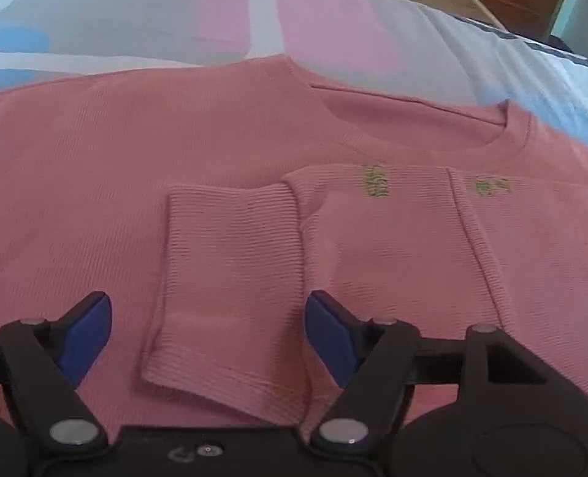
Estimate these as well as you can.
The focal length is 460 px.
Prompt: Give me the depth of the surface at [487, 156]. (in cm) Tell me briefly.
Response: About 26.0 centimeters from the camera.

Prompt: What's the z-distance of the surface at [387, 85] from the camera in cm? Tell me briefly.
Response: The surface at [387, 85] sits about 30.0 centimeters away.

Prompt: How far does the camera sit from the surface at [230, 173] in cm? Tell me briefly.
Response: That's 20.3 centimeters.

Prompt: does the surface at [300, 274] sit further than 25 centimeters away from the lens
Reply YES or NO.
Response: NO.

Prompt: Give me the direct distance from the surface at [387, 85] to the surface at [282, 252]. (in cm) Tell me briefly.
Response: 17.6 centimeters or so.

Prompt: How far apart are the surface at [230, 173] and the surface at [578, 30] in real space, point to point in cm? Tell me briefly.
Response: approx 356.8 centimeters

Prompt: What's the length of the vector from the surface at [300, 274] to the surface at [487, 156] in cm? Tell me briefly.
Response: roughly 15.6 centimeters

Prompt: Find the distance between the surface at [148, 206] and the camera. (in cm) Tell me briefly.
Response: 18.2 centimeters.

